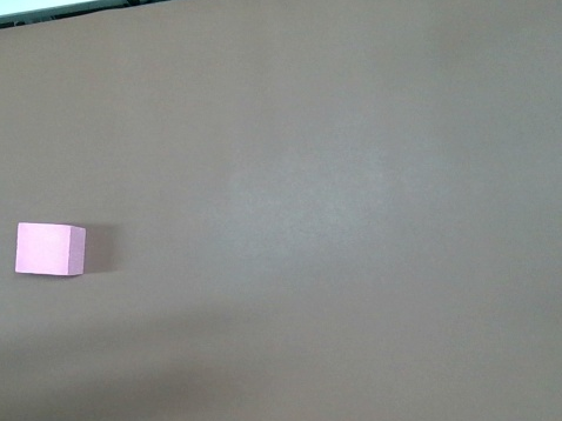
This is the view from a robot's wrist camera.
What's the grasp width for the purple block near (49, 248)? Tell me briefly.
Roughly 0.077m.
